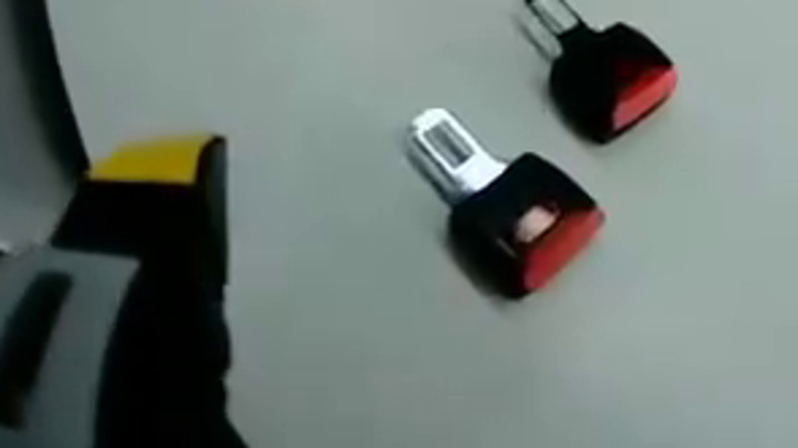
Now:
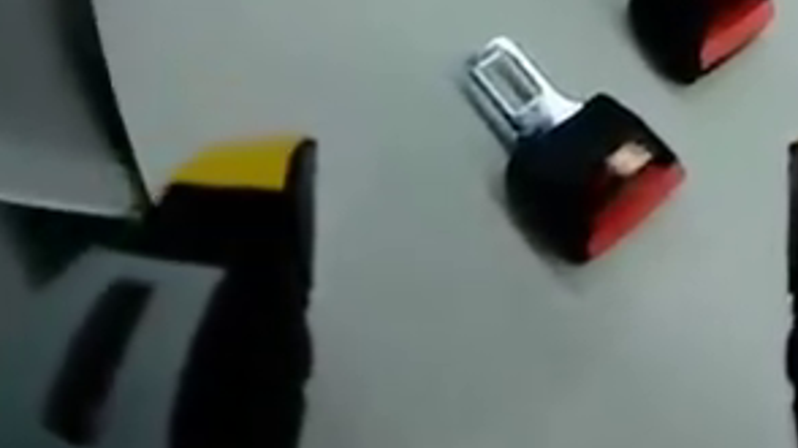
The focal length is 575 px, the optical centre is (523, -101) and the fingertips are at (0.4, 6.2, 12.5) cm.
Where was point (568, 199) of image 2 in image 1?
[503, 243]
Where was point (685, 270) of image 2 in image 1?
[609, 304]
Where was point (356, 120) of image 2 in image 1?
[310, 177]
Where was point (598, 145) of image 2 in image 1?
[528, 195]
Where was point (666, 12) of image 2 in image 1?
[581, 83]
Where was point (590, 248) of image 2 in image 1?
[526, 285]
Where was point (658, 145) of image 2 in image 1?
[580, 193]
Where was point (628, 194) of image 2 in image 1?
[556, 236]
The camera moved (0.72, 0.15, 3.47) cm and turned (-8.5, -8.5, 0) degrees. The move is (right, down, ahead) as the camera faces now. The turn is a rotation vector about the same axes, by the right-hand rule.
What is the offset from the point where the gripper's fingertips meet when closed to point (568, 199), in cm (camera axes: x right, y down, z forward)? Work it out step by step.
Same point in image 1: (503, 243)
Lens distortion: too large to triangulate
Estimated depth ≈ 16.3 cm
Right of the camera ≈ 1.4 cm
Down from the camera ≈ 9.4 cm
Offset = (right, down, depth) - fingertips = (1.4, 9.4, 16.3) - (0.4, 6.2, 12.5) = (1.0, 3.2, 3.8) cm
If I closed now, would that point be between the fingertips? no
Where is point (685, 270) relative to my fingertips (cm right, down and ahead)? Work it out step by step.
Same point in image 1: (609, 304)
Lens distortion: too large to triangulate
Estimated depth ≈ 17.0 cm
Right of the camera ≈ 5.8 cm
Down from the camera ≈ 13.4 cm
Offset = (right, down, depth) - fingertips = (5.8, 13.4, 17.0) - (0.4, 6.2, 12.5) = (5.4, 7.2, 4.5) cm
If I closed now, would that point be between the fingertips? no
